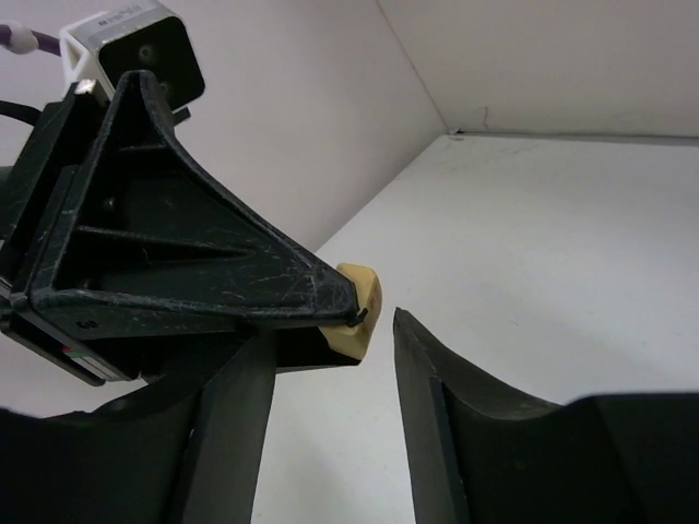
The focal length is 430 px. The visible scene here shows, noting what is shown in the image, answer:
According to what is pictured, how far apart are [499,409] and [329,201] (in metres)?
0.723

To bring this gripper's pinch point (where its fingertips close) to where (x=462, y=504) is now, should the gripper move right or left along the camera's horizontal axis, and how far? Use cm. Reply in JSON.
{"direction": "right", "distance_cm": 2.2}

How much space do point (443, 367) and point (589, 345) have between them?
32.3cm

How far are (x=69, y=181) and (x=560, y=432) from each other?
0.140 meters

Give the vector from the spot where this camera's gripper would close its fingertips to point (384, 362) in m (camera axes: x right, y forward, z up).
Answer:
(0.042, 0.322, -0.088)

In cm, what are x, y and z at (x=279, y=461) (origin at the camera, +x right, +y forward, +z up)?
(-7.7, 45.7, -20.9)

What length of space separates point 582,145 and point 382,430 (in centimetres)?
43.0

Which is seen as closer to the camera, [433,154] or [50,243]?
[50,243]

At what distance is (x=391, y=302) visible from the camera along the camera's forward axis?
538mm

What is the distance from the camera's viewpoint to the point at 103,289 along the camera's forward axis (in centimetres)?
11.7

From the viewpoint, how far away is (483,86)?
0.667m

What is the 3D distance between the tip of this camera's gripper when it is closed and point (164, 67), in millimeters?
147

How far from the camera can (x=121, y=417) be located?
62mm

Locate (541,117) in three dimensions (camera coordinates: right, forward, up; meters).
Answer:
(0.276, 0.623, 0.215)

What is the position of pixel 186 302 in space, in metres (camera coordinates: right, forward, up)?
(-0.044, 0.114, -0.010)

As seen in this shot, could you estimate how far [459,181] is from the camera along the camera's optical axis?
64.9 centimetres

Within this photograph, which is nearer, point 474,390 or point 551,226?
point 474,390

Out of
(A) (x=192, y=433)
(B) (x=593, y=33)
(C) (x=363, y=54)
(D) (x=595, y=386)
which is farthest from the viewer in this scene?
(C) (x=363, y=54)

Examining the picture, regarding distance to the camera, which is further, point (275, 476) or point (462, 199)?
point (462, 199)

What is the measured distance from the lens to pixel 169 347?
15.2 cm

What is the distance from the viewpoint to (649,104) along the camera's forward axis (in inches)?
19.13

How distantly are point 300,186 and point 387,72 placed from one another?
256mm

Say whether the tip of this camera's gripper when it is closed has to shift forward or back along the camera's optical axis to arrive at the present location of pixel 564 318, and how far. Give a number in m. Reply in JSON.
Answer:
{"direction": "forward", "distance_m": 0.239}

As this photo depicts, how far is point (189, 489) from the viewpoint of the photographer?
0.067 m

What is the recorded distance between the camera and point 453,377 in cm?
8.7

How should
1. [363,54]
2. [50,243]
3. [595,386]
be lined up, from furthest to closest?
1. [363,54]
2. [595,386]
3. [50,243]

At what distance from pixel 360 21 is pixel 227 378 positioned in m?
0.763
